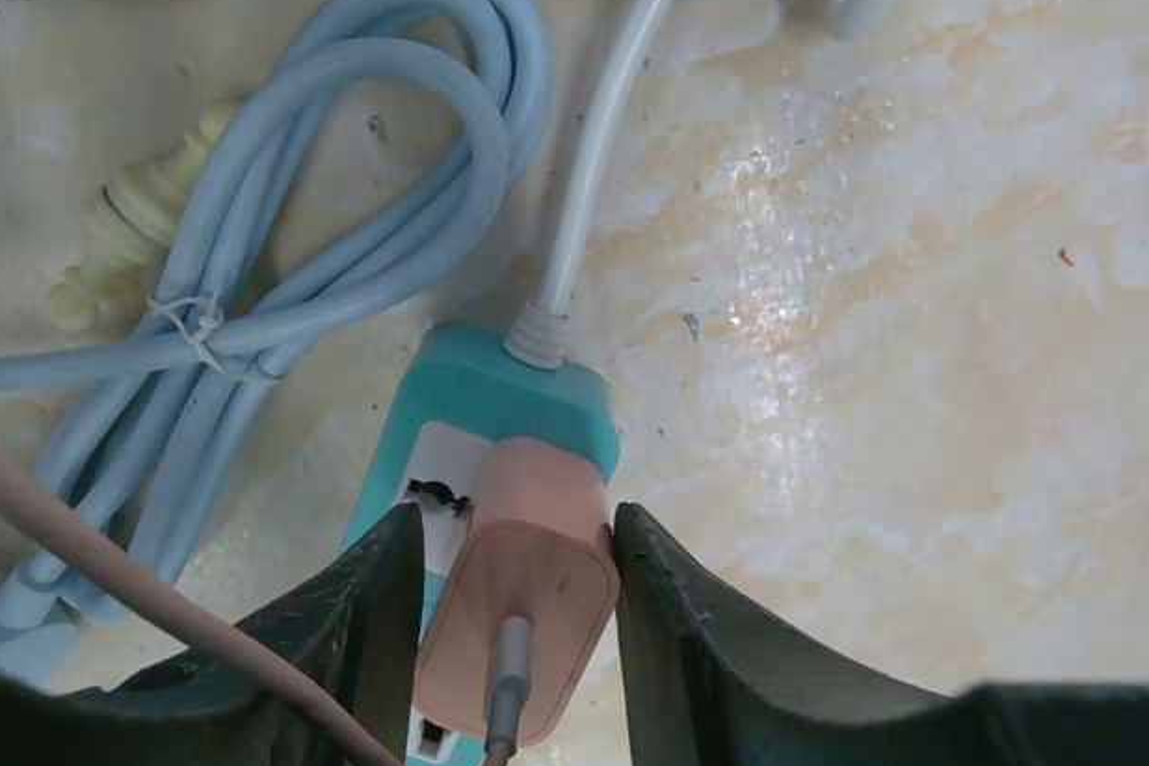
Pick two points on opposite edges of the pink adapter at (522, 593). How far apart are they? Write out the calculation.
Actual size ≈ 2.7 cm
Edges: (452, 570), (606, 621)
Apparent size = √((606 - 452)² + (621 - 570)²) = 162 px
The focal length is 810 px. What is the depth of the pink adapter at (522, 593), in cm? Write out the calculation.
Distance from the camera = focal length × actual size / apparent size = 810 × 2.7 / 162 = 13.5 cm
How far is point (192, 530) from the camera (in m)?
0.183
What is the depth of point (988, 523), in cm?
20.7
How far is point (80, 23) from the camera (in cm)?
17.3
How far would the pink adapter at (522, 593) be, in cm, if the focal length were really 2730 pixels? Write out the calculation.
Distance from the camera = focal length × actual size / apparent size = 2730 × 2.7 / 162 = 45.5 cm
